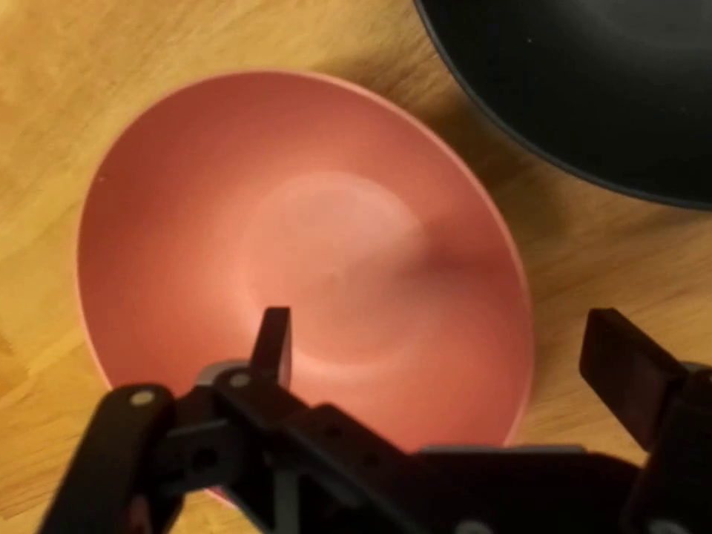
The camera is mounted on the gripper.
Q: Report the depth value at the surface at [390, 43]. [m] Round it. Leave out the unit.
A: 0.21
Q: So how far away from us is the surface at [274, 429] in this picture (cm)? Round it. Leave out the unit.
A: 9
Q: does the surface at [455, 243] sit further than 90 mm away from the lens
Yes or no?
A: Yes
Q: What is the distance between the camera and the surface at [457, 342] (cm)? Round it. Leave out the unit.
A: 22
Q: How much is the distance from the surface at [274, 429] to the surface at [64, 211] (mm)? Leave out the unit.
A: 248
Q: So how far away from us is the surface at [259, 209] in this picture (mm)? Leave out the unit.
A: 237
